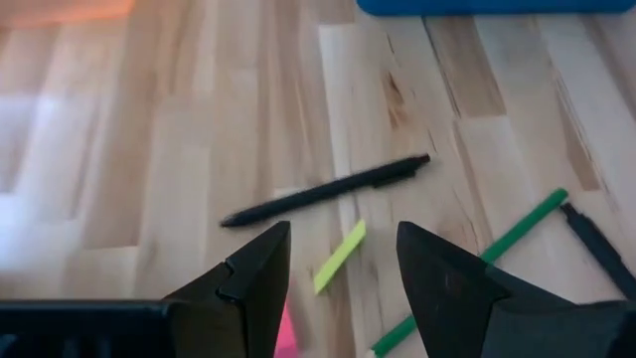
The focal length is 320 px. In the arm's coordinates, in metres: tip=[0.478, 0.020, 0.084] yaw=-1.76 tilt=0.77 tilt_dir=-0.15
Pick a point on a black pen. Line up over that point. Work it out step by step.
Black pen: at (327, 189)
Spot straight below the gripper: (343, 277)
Offset right in the picture: about -0.009 m
Offset up in the picture: about 0.054 m
Picture right, in the arm's axes = (cos(yaw), sin(yaw)) = (cos(-1.76), sin(-1.76)) = (-0.188, -0.982)
Picture up, in the arm's axes = (-sin(yaw), cos(yaw)) = (0.982, -0.188)
Move = offset right * picture right + offset up * picture up = -0.009 * (-0.188, -0.982) + 0.054 * (0.982, -0.188) = (0.055, -0.001) m
New position = tip + move = (0.478, 0.020) + (0.055, -0.001) = (0.533, 0.019) m
Distance to move = sqrt(0.055^2 + (-0.001)^2) = 0.055 m
Lined up already (within 0.02 m)? 0.055 >= 0.02, so no
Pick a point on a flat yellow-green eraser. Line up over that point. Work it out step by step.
Flat yellow-green eraser: at (340, 255)
Spot straight below the gripper: (343, 277)
Offset right in the picture: about -0.002 m
Offset up in the picture: about 0.010 m
Picture right, in the arm's axes = (cos(yaw), sin(yaw)) = (cos(-1.76), sin(-1.76)) = (-0.188, -0.982)
Picture up, in the arm's axes = (-sin(yaw), cos(yaw)) = (0.982, -0.188)
Move = offset right * picture right + offset up * picture up = -0.002 * (-0.188, -0.982) + 0.010 * (0.982, -0.188) = (0.010, 0.000) m
New position = tip + move = (0.478, 0.020) + (0.010, 0.000) = (0.488, 0.020) m
Distance to move = sqrt(0.010^2 + 0.000^2) = 0.010 m
Lined up already (within 0.02 m)? 0.010 < 0.02, so yes
